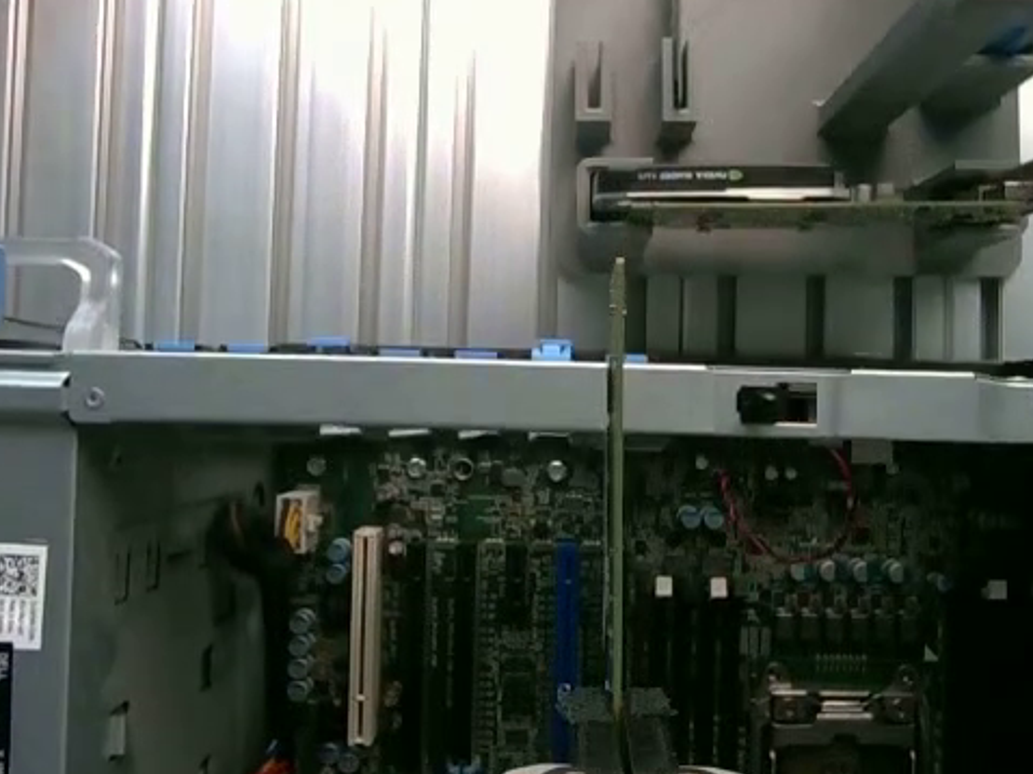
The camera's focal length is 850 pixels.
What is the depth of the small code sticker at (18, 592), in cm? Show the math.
Real size ≈ 2.6 cm
Edge pixels: (15, 647), (21, 543)
Apparent size = √((21 − 15)² + (647 − 543)²) = 104 px
Depth = focal length × real size / apparent size = 850 × 2.6 / 104 = 21.2 cm
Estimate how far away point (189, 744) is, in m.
0.281
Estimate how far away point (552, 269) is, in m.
0.376
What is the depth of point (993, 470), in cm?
35.9
